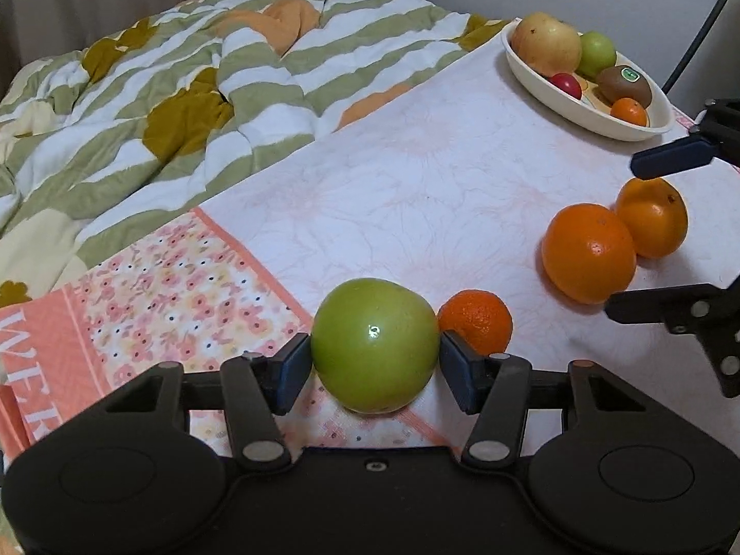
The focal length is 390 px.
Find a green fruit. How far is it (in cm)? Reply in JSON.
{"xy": [374, 337], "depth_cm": 12.9}
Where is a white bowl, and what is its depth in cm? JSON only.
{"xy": [574, 110], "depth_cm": 27.2}
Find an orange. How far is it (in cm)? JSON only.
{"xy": [588, 254], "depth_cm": 17.6}
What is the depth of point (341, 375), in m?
0.13
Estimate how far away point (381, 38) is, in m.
0.71
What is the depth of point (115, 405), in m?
0.07
